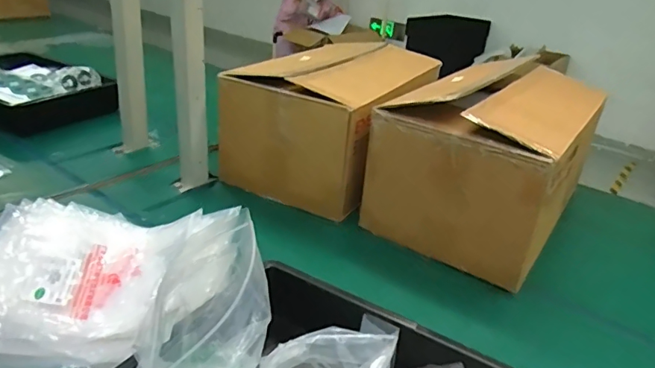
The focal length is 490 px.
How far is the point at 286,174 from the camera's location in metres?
0.963

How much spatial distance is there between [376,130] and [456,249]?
235 mm

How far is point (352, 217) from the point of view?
92.4cm

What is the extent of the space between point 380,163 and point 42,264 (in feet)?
1.702

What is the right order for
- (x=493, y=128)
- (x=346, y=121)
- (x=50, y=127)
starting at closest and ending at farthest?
(x=493, y=128), (x=346, y=121), (x=50, y=127)

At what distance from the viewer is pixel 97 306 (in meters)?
0.625

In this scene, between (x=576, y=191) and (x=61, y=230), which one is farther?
(x=576, y=191)

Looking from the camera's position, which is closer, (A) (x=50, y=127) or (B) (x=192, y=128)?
(B) (x=192, y=128)

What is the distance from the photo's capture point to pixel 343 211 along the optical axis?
927 mm

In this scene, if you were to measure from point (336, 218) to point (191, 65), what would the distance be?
387 mm

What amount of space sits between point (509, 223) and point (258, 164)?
490 mm

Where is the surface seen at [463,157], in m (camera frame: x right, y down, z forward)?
(0.203, -0.040, 0.735)

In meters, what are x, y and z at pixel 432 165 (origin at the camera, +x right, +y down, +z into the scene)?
(0.164, -0.030, 0.772)

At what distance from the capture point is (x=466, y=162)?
73.4 cm

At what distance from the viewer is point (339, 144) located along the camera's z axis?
0.864 m

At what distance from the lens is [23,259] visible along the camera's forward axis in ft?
2.083

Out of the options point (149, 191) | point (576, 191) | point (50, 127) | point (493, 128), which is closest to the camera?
point (493, 128)

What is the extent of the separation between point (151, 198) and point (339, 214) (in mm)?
361

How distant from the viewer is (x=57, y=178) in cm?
101.2

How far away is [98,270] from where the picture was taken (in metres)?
0.668

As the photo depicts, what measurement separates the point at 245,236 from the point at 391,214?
17.26 inches

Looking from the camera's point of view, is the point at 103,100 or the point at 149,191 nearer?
the point at 149,191

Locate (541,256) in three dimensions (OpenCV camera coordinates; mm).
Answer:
(374, 127, 861)
